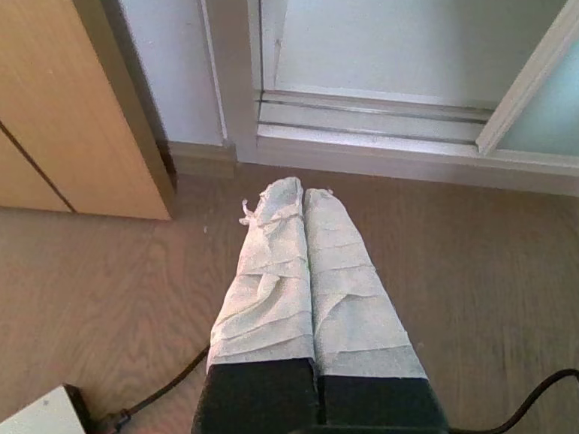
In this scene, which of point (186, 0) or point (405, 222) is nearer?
point (186, 0)

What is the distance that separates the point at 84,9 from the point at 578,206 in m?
0.746

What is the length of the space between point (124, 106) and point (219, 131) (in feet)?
0.783

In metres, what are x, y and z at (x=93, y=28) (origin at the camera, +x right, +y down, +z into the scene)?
(-0.175, -0.168, 0.421)

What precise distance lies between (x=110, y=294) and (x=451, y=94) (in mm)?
564

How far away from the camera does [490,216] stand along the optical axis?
76.9 cm

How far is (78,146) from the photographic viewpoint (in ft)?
1.870

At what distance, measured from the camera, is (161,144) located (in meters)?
0.770

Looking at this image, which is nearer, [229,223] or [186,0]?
[186,0]

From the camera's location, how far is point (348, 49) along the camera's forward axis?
2.107 feet

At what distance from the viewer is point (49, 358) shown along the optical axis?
64.8 cm

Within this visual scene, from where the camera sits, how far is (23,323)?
66.9 centimetres

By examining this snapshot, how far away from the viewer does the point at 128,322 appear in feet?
2.225

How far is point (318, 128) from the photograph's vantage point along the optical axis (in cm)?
74.3

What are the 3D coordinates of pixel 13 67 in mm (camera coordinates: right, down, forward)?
(-264, -144, 446)

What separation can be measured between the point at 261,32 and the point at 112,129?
0.239 meters

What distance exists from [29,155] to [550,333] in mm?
735

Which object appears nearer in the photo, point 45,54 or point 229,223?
point 45,54

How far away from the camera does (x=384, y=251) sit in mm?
735

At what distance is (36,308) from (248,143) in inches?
15.65

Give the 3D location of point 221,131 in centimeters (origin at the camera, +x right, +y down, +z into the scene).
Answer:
(-10.5, -13.1, 73.8)
